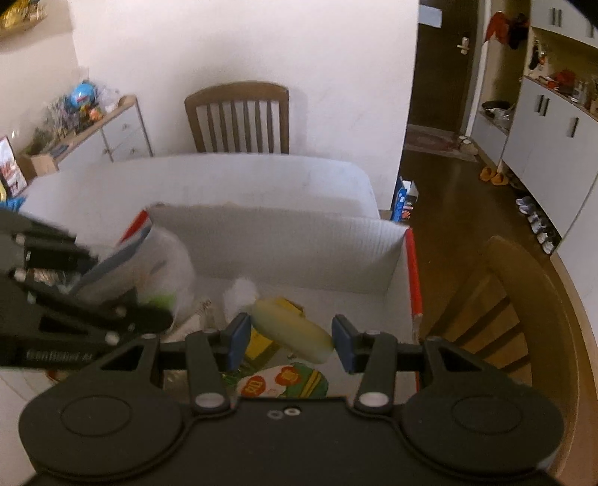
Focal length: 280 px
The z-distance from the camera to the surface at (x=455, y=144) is 225.1 centimeters.
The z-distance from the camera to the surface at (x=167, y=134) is 122.3 centimeters.
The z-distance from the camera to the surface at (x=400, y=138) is 115.1 centimeters.
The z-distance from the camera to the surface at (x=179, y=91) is 105.5 centimeters.
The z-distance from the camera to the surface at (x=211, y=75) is 100.3 centimeters.
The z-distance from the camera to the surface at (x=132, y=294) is 14.1 centimeters.
